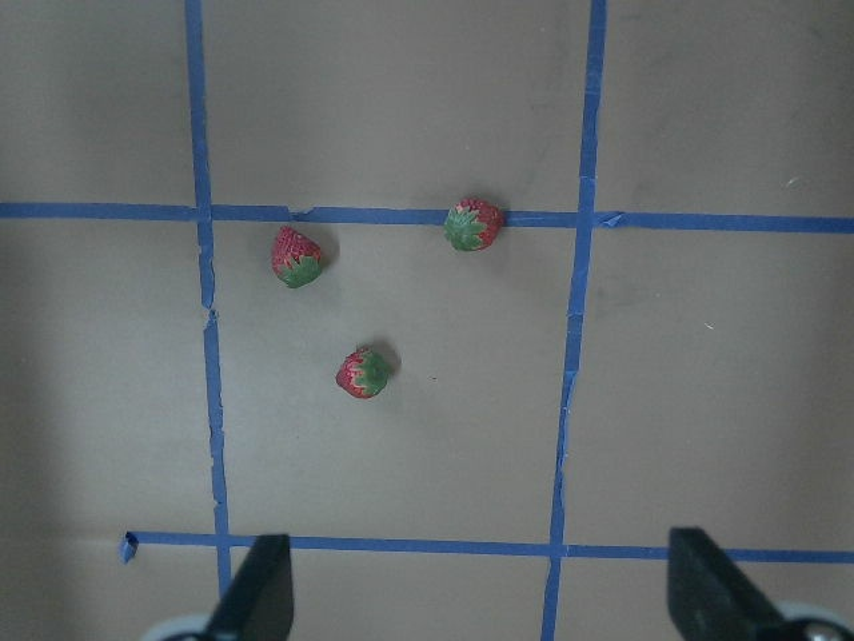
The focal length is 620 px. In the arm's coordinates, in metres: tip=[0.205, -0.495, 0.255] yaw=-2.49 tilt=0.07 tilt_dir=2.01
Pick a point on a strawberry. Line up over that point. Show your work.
Strawberry: at (473, 223)
Spot straight below the gripper: (456, 343)
Gap right in the picture ~ 0.010 m
Gap up in the picture ~ 0.079 m
Picture right, in the arm's axes = (cos(yaw), sin(yaw)) = (cos(-2.49), sin(-2.49)) = (-0.795, -0.606)
Picture up, in the arm's axes = (-sin(yaw), cos(yaw)) = (0.606, -0.795)
Move = gap right * picture right + gap up * picture up = 0.010 * (-0.795, -0.606) + 0.079 * (0.606, -0.795) = (0.040, -0.069) m
Goal = tip + move = (0.205, -0.495) + (0.040, -0.069) = (0.245, -0.564) m
Length of the move = sqrt(0.040**2 + (-0.069)**2) = 0.080 m
Already lined up (within 0.02 m)? 0.080 >= 0.02, so no
